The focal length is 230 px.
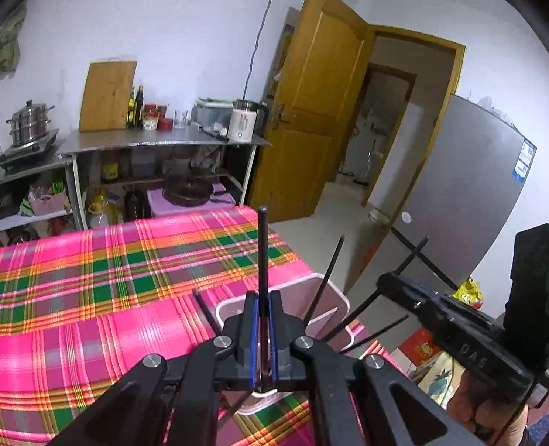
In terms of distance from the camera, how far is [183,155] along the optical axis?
1392 mm

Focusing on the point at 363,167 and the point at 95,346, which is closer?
the point at 95,346

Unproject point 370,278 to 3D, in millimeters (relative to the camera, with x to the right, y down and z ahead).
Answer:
(553, 313, 1195)

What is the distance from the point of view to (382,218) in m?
2.627

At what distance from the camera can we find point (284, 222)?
202.0cm

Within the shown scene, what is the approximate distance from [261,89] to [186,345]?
5.775ft

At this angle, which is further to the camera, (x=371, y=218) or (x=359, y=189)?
(x=359, y=189)

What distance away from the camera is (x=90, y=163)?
963 millimetres

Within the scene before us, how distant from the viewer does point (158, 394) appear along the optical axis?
1.85 inches

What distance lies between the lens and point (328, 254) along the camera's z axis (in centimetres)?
182.1

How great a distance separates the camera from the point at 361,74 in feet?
4.973

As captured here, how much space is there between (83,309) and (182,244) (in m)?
0.252

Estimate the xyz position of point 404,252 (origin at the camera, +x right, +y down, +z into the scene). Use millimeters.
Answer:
(650, 138, 996)

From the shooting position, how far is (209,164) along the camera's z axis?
151.1 cm

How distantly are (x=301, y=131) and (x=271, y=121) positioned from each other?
0.283 m

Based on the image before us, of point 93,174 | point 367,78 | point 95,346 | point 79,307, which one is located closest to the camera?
point 95,346

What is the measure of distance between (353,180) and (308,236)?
2.230 meters

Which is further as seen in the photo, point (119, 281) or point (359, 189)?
point (359, 189)

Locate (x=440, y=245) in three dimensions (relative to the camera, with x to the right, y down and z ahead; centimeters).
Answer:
(77.0, 8.9, 84.0)

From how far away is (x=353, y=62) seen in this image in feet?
4.584

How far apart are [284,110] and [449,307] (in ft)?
4.790

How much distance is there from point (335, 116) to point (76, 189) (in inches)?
72.32

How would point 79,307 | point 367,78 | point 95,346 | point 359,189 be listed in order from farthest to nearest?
point 359,189 → point 367,78 → point 79,307 → point 95,346
